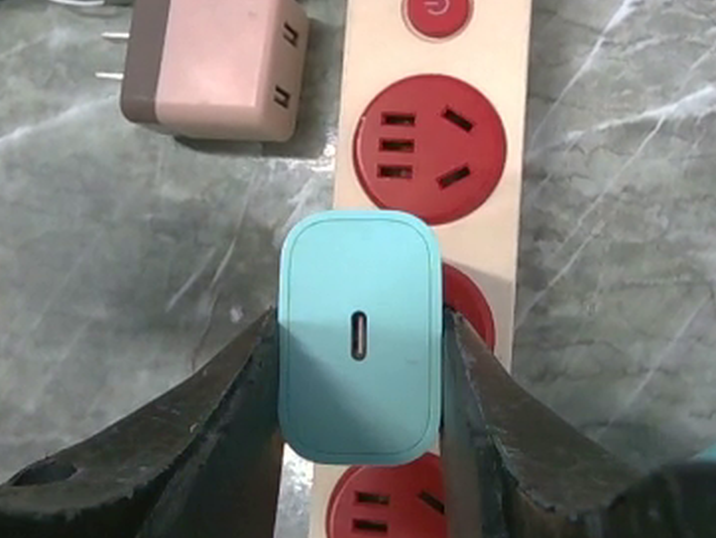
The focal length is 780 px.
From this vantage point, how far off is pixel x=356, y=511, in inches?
I'd estimate 7.2 in.
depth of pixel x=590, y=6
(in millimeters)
Estimated at 208 mm.
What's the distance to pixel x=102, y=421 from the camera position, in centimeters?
The camera is 24.6 cm from pixel x=102, y=421.
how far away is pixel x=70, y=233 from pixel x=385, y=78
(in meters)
0.121 m
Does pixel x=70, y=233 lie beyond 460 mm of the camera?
No
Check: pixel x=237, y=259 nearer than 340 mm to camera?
Yes
